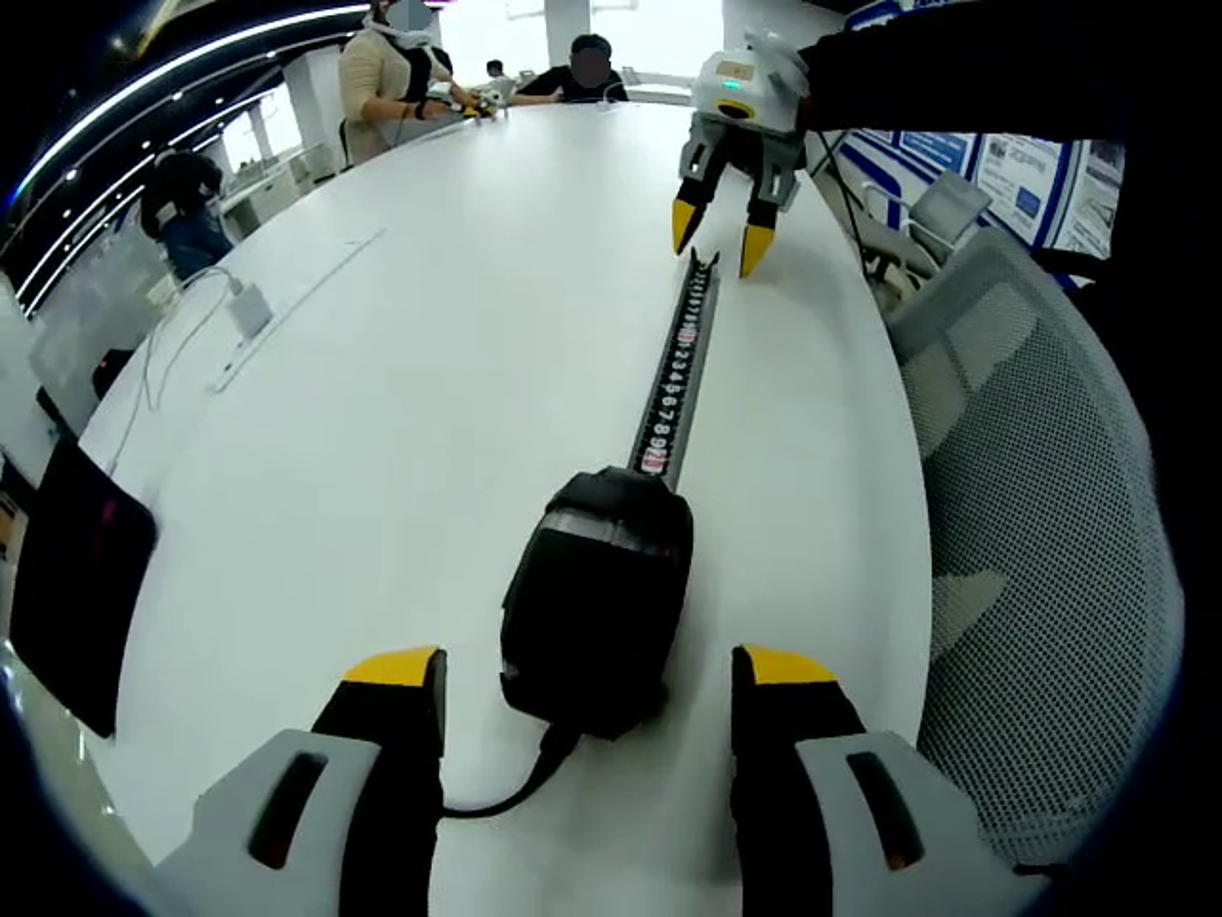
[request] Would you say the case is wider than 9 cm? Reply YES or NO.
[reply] NO
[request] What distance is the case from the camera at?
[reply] The case sits about 8.9 cm away.
